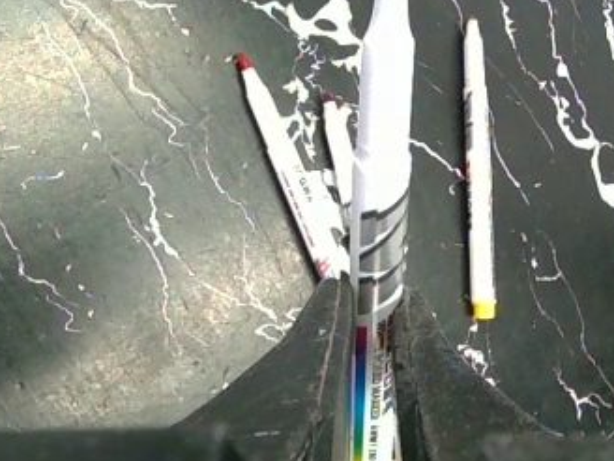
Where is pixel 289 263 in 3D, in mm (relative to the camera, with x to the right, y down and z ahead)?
(-6, 12, 280)

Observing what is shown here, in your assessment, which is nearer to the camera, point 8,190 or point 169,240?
point 8,190

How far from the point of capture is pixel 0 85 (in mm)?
237

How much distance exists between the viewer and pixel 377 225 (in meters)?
0.127

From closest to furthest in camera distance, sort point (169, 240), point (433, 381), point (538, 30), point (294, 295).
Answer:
point (433, 381) → point (169, 240) → point (294, 295) → point (538, 30)

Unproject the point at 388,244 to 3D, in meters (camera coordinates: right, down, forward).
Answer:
(0.014, 0.002, 0.129)

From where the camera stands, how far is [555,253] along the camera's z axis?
1.109 feet

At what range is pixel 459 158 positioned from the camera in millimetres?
313

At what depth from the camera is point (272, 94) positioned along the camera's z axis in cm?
27.5

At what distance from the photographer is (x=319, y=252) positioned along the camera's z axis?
27.7cm

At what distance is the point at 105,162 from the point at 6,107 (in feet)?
0.111

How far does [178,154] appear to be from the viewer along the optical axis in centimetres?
26.1

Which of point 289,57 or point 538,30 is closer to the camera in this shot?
point 289,57

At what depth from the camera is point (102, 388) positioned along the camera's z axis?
0.827ft

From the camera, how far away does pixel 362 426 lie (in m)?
0.149

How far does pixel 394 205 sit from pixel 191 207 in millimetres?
149

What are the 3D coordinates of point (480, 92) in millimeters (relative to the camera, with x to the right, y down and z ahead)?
(74, -59, 307)

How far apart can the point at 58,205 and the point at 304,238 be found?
85 mm

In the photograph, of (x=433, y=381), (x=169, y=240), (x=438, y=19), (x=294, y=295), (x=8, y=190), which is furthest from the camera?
(x=438, y=19)

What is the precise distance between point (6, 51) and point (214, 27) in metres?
0.069

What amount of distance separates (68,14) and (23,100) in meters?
0.032

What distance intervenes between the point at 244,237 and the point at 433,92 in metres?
0.103

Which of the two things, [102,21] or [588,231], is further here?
[588,231]
